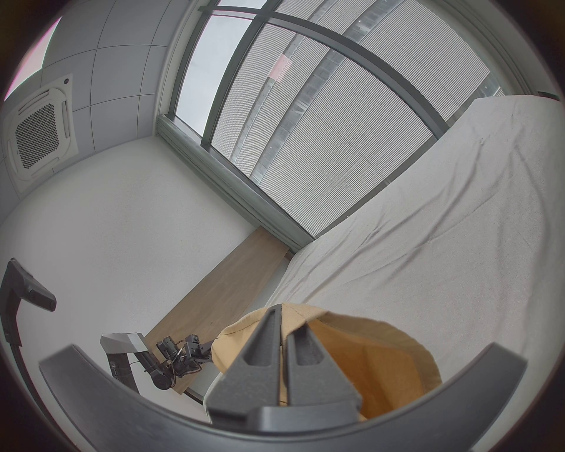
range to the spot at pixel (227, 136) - 137.6 cm
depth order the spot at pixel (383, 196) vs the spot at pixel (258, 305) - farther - the spot at pixel (258, 305)
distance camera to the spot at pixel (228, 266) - 116.1 cm
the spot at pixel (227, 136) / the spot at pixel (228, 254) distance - 117.7 cm
